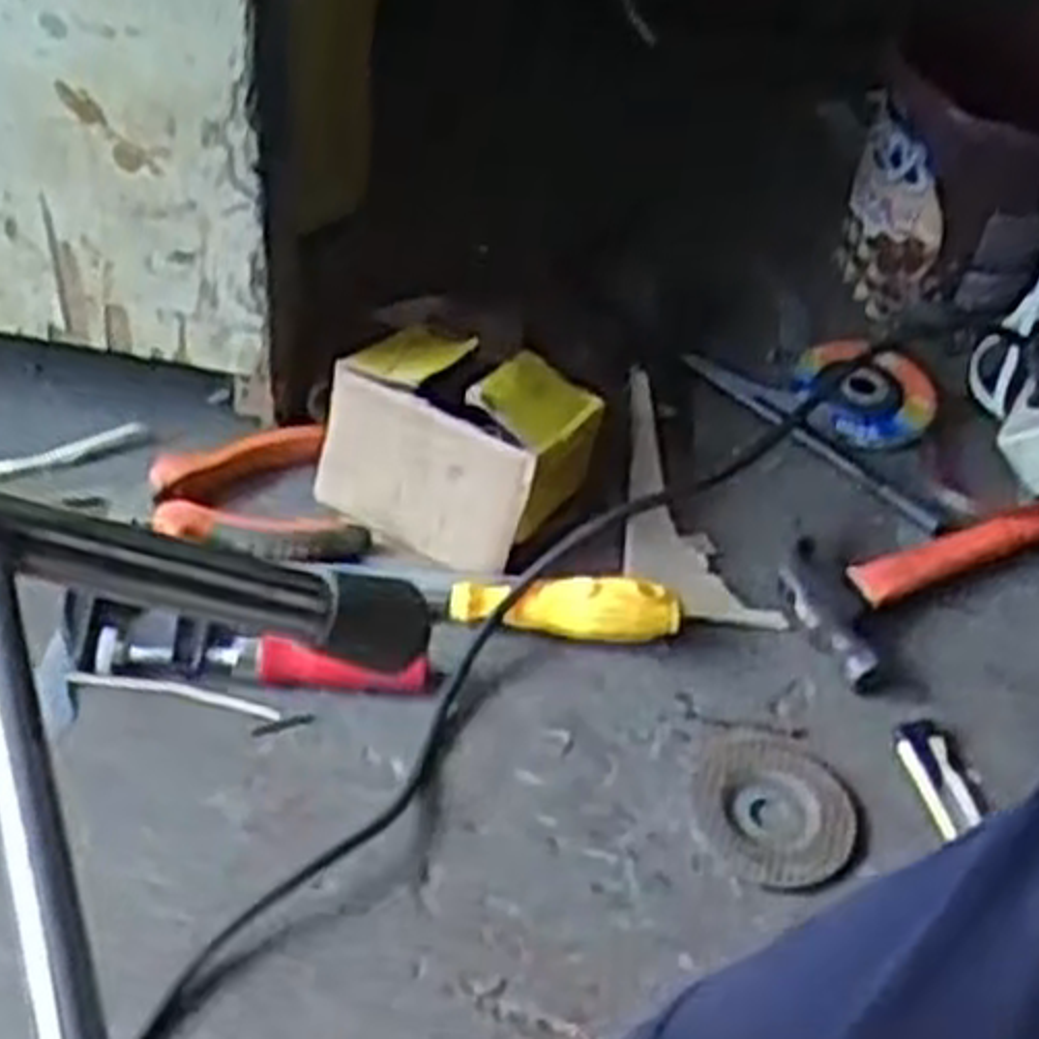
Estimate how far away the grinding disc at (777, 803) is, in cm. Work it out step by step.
Edges: (695, 812), (860, 812)
Physical span: about 7.5 cm
Apparent span = 860 - 695 = 165 px
Focal length: about 1590 px
Distance from the camera = focal length * physical span / apparent span = 1590 * 7.5 / 165 = 72.3 cm
